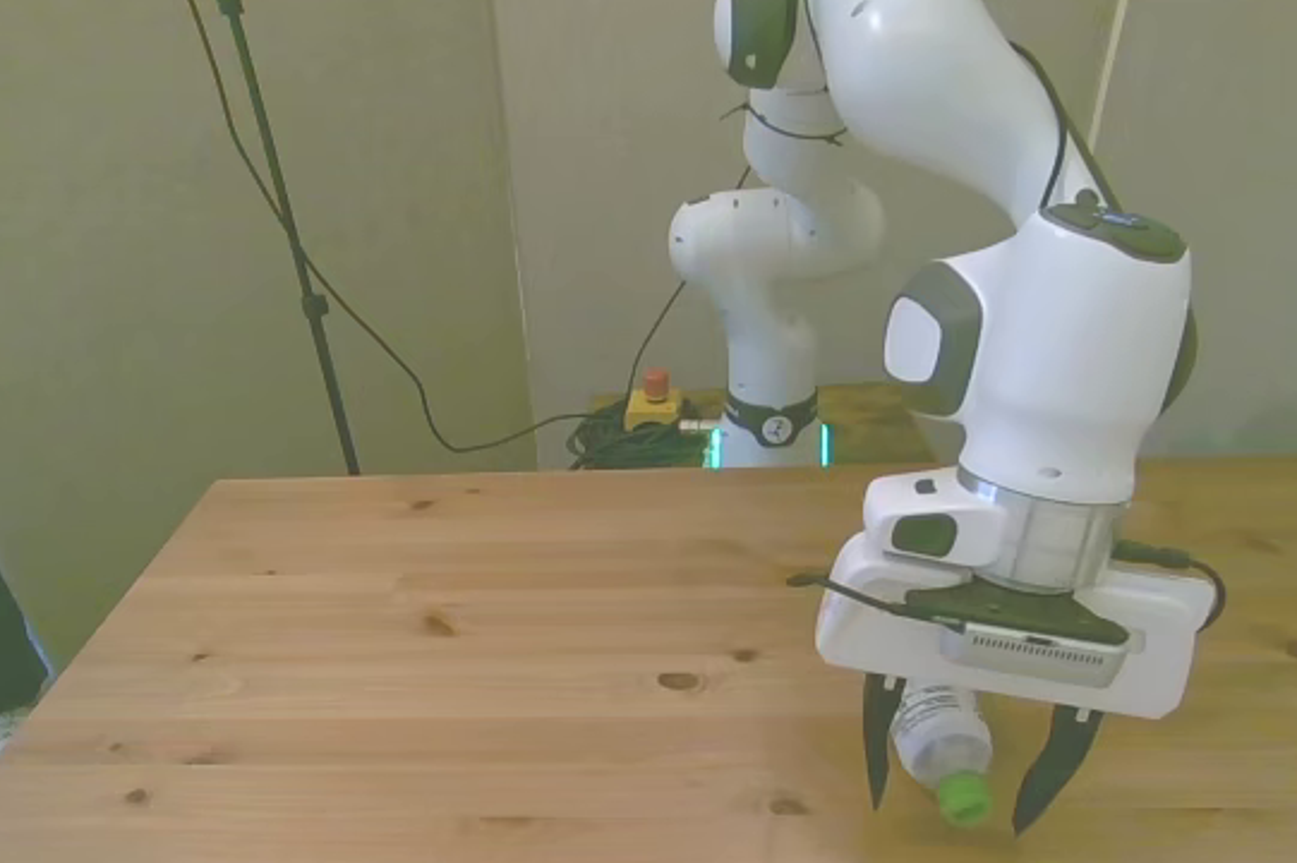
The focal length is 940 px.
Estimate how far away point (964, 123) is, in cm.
60.8
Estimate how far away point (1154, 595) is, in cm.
48.7
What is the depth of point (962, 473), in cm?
48.8
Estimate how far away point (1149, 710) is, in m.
0.509
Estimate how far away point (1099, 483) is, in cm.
45.0
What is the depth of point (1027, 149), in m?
0.603
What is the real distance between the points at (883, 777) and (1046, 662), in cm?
11.9
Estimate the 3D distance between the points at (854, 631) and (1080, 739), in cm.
14.2
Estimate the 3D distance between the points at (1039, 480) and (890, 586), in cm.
9.8
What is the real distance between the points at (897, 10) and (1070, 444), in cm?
32.7
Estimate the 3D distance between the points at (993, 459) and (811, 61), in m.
0.450
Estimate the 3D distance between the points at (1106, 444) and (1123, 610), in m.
0.100
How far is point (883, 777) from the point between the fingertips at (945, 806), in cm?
4.7
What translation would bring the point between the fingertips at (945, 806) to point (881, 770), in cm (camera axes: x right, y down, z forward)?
-4.3, -2.5, -1.3
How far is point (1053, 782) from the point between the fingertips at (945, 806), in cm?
6.5
